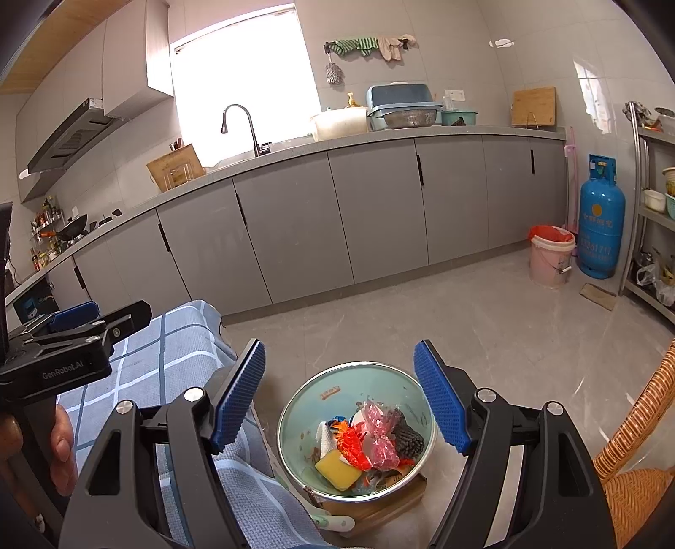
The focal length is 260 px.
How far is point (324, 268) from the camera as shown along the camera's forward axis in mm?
1236

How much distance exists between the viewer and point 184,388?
27.8cm

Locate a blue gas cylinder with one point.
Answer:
(601, 224)

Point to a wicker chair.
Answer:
[638,493]

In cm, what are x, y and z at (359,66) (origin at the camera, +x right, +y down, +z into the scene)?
(13.7, -136.3, 126.7)

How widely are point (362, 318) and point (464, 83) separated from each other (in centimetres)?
182.9

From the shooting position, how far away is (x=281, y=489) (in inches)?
8.22

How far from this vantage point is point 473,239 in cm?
127.8

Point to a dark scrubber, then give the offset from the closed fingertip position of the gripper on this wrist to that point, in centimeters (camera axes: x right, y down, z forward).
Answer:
(408, 437), offset (10.0, 19.5, 18.7)

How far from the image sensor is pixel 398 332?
1025 mm

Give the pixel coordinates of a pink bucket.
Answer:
(551, 258)

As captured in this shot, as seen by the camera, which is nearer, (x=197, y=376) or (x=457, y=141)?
(x=197, y=376)

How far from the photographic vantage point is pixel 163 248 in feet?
3.491

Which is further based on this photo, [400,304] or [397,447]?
[400,304]

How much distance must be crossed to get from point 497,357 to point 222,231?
123.6cm

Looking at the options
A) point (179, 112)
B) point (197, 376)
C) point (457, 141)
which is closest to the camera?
point (197, 376)

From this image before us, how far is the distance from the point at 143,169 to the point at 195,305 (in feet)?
5.005

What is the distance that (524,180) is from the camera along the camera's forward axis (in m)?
1.159

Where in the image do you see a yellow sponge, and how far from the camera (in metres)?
[338, 469], 0.338 metres

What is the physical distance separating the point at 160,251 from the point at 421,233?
1303mm

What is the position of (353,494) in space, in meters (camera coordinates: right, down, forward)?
(0.025, 0.354, 0.315)

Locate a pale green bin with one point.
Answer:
[333,391]

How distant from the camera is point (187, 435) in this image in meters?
0.057
